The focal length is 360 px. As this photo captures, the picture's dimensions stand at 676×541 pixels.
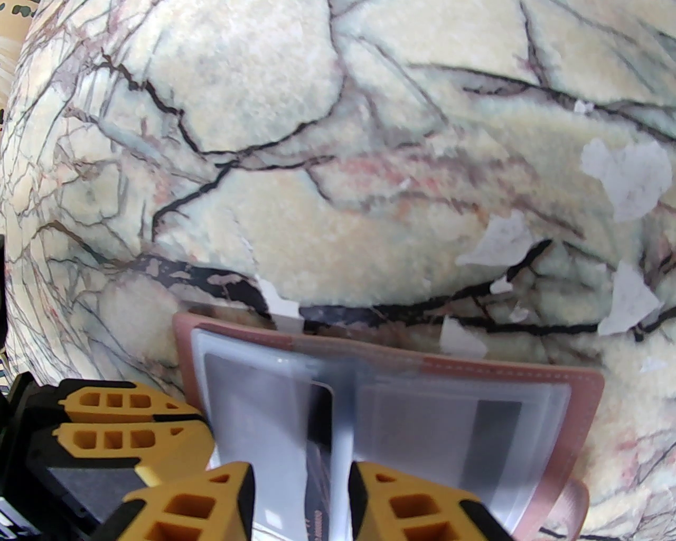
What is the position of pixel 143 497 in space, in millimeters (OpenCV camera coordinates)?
(-36, 49, 60)

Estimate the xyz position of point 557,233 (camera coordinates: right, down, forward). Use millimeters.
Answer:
(72, -12, 81)

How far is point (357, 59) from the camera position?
10.1 centimetres

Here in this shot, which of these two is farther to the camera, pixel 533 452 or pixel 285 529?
pixel 285 529

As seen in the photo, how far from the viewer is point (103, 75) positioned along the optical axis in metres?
0.170

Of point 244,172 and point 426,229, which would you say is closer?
point 426,229

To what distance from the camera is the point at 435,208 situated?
0.098 metres

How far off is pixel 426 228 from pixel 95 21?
27.9 cm

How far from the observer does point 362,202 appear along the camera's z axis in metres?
0.108

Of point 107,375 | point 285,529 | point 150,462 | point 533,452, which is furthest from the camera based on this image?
point 107,375

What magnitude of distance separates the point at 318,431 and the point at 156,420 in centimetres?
7.2

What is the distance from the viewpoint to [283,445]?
0.124 metres

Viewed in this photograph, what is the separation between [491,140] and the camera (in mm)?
86

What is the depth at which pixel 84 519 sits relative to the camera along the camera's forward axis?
0.103 metres

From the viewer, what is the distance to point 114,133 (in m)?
0.166

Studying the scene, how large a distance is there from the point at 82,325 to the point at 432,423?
226mm

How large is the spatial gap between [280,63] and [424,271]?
9.0 centimetres
